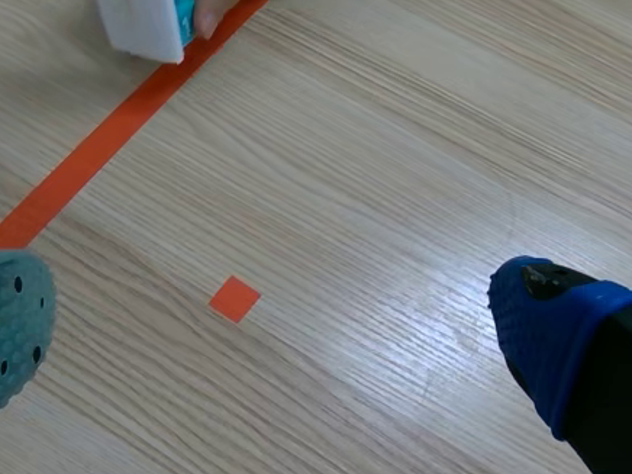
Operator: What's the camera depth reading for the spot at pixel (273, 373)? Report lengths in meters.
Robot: Approximately 0.283 meters.
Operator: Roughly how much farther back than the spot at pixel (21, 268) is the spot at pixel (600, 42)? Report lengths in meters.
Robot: Looks like 0.314 meters.
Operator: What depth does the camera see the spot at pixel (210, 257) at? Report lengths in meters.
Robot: Its depth is about 0.308 meters.
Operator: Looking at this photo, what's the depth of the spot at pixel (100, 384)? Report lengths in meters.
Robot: The spot at pixel (100, 384) sits about 0.271 meters away.
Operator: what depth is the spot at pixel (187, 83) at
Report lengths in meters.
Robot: 0.358 meters or so.
